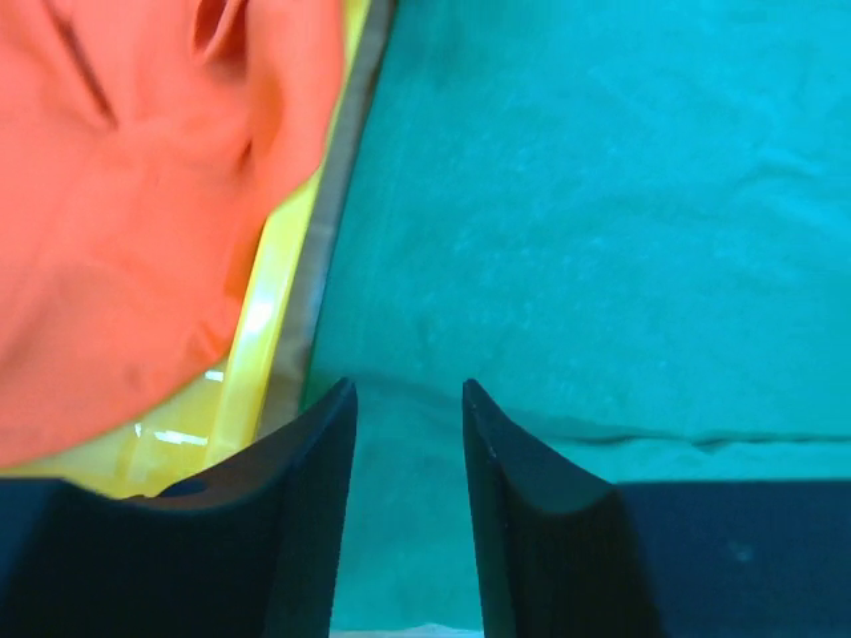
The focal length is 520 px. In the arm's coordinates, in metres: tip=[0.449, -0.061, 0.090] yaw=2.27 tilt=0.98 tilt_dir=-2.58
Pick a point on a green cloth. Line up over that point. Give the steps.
Green cloth: at (599, 213)
Going straight down, the gripper lands at: (381, 384)
Gap right in the image: about 0.100 m
Gap up in the image: about 0.077 m
Image right, in the arm's axes = (cos(yaw), sin(yaw)) = (cos(2.27), sin(2.27)) = (-0.644, 0.765)
Image up, in the arm's axes = (-sin(yaw), cos(yaw)) = (-0.765, -0.644)
Move = gap right * image right + gap up * image up = 0.100 * (-0.644, 0.765) + 0.077 * (-0.765, -0.644) = (-0.123, 0.027) m
Goal = tip + move = (0.449, -0.061) + (-0.123, 0.027) = (0.326, -0.034) m
Length of the move = sqrt((-0.123)^2 + 0.027^2) = 0.126 m
Already lined up (within 0.02 m)? 0.126 >= 0.02, so no
